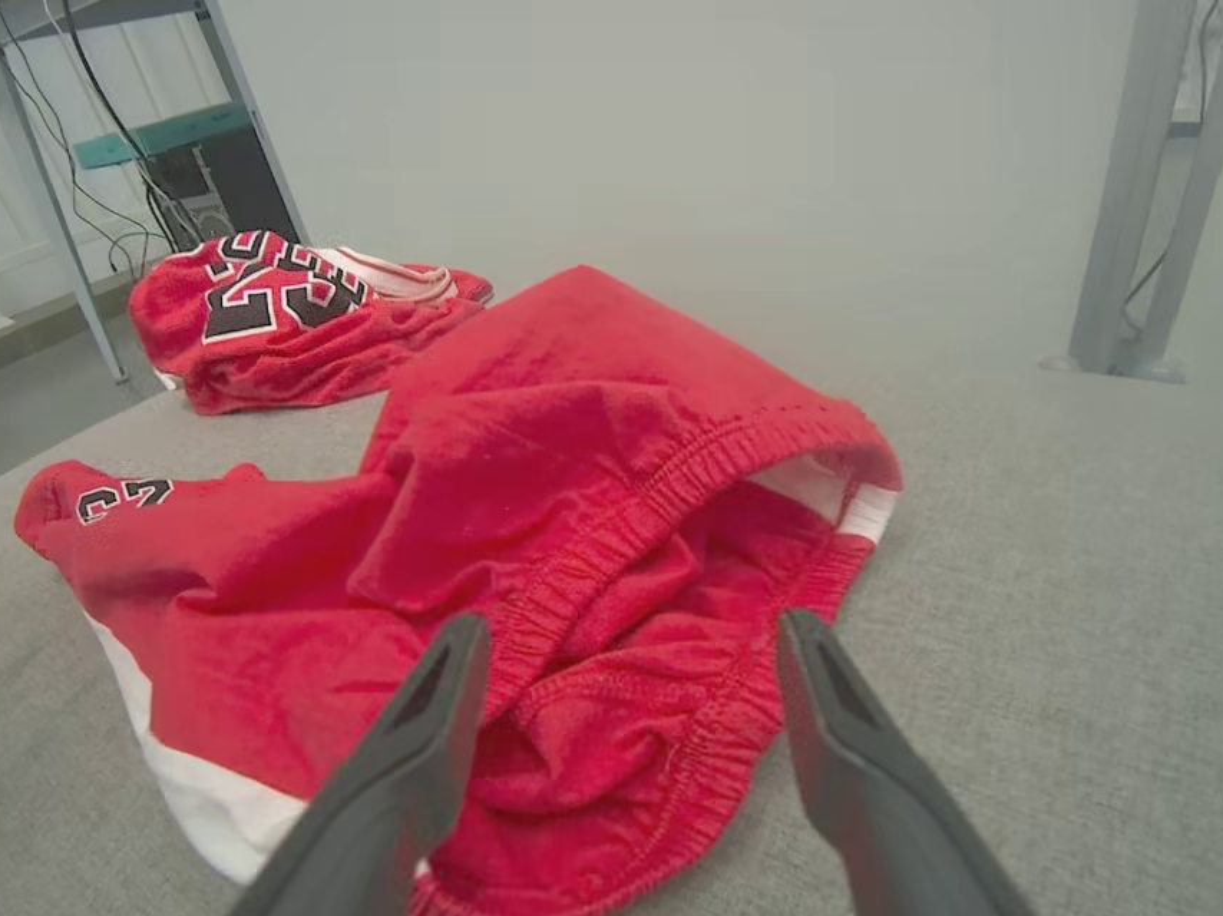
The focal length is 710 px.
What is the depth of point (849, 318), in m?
0.67
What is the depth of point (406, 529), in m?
0.20
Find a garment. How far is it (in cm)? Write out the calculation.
Pixel: (614, 492)
Edge pixels: (148, 760), (898, 476)
Size in the image = sqrt((898 - 148)^2 + (760 - 476)^2) = 802 px
Physical size ≈ 22.9 cm
Depth = focal length * physical size / size in the image = 710 * 22.9 / 802 = 20.3 cm
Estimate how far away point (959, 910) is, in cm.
6.3
